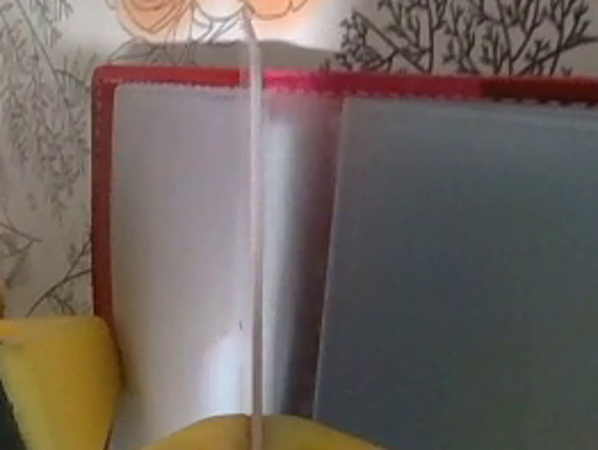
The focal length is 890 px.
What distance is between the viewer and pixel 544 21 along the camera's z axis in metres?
0.102

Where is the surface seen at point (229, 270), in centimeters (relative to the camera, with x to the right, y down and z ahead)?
(-1.0, 0.7, 13.3)

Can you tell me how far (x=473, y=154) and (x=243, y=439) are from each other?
3.8 cm

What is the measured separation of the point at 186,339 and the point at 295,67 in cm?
4.7

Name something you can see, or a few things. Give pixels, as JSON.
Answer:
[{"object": "thin pale credit card", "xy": [256, 238]}]

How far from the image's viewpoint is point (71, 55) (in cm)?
20.7

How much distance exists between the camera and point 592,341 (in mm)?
86

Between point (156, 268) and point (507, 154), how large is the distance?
0.246ft

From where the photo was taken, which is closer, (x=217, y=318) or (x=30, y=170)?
(x=217, y=318)

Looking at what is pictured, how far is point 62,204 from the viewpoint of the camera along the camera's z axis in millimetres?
212

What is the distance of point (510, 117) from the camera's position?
0.093 meters

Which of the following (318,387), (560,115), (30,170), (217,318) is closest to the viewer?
(560,115)

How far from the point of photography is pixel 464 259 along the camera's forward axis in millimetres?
98

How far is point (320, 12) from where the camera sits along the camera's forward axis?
13.4 cm

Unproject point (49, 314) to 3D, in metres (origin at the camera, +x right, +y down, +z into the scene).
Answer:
(-0.061, 0.021, 0.218)

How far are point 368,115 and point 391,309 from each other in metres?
0.023

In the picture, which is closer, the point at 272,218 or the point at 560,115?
the point at 560,115

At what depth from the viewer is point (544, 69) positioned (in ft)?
0.337
